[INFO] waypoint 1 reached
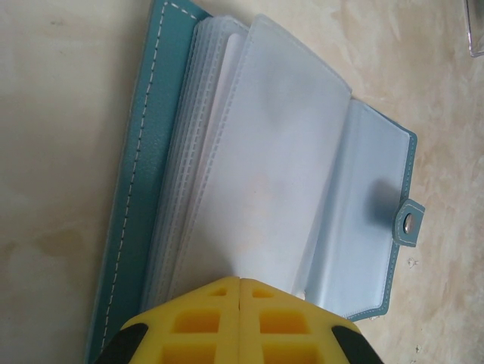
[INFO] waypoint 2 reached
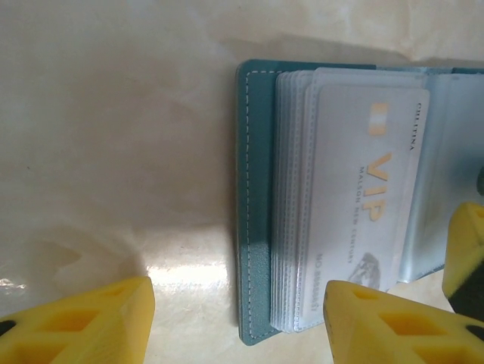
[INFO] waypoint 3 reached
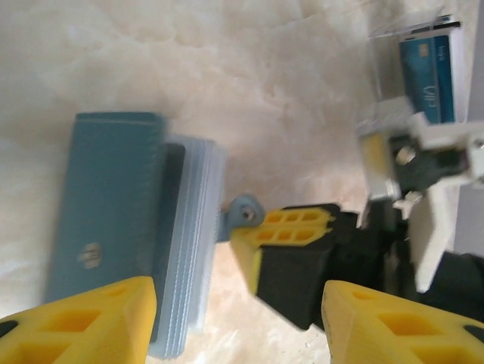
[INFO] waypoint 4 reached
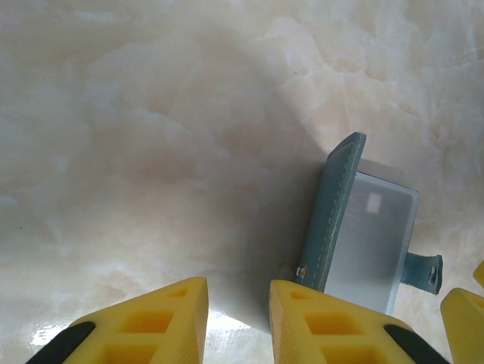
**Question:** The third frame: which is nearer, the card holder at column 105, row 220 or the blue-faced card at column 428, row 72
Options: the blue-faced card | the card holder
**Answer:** the card holder

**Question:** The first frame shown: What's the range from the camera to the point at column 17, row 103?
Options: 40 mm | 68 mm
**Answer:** 68 mm

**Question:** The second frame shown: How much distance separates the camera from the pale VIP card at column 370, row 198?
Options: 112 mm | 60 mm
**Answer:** 112 mm

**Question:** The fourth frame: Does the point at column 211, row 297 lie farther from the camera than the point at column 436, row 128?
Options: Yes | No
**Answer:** No

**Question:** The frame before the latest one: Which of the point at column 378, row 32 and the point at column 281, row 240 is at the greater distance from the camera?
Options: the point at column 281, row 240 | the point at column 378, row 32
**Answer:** the point at column 378, row 32

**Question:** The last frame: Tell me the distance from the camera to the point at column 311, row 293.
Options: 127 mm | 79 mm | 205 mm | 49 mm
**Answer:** 79 mm

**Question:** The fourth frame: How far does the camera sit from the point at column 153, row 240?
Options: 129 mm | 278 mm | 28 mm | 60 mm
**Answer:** 129 mm

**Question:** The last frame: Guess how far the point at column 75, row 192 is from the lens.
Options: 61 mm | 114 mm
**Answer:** 114 mm

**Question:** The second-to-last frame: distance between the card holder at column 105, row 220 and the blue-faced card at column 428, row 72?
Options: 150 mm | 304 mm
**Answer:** 304 mm

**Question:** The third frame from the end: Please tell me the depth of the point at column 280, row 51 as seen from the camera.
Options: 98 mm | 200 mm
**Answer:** 98 mm

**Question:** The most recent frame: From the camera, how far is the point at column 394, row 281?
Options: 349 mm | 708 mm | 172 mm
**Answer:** 172 mm

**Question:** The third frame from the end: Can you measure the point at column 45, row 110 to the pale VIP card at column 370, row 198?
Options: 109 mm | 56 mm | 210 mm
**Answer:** 109 mm

